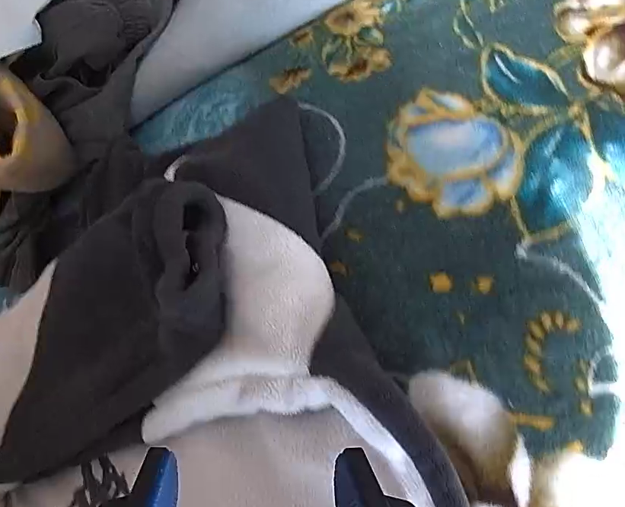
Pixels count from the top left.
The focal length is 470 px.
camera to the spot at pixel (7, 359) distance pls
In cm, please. 30.6
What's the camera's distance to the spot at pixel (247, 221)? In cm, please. 21.6
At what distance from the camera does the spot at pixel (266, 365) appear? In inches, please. 7.3
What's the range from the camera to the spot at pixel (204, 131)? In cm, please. 32.2
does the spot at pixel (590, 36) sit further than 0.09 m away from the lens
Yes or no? Yes.
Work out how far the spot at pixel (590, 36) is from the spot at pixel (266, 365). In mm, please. 242
